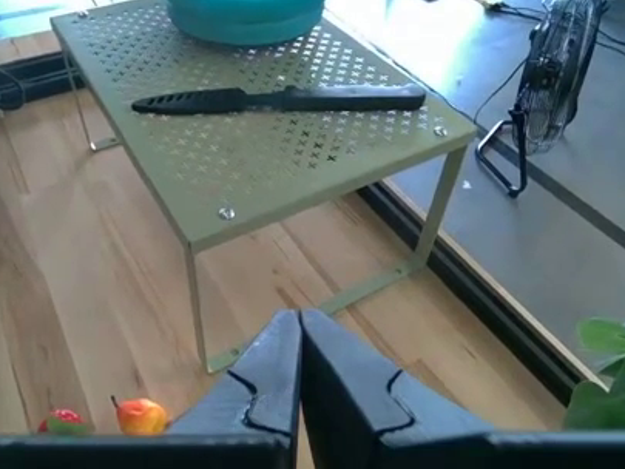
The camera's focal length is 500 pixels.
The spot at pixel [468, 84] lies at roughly 2358 mm from the camera.
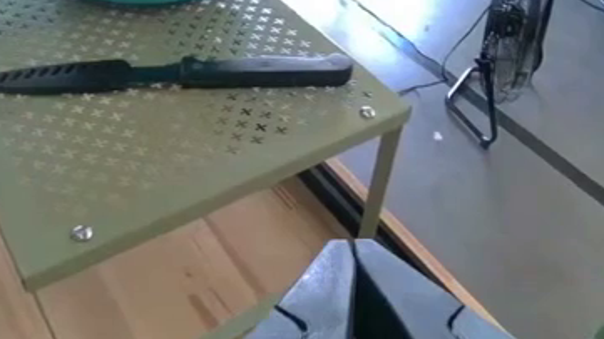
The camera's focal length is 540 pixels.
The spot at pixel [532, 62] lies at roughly 1929 mm from the camera.
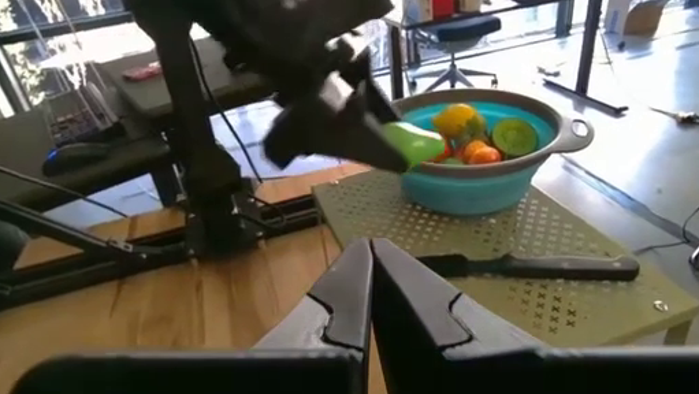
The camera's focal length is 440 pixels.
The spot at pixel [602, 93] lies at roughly 3158 mm from the camera.
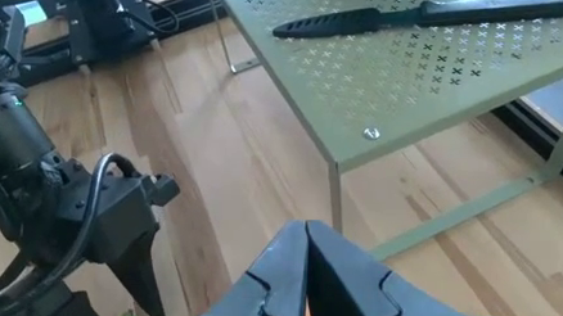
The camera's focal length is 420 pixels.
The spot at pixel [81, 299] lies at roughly 269 mm from the camera.
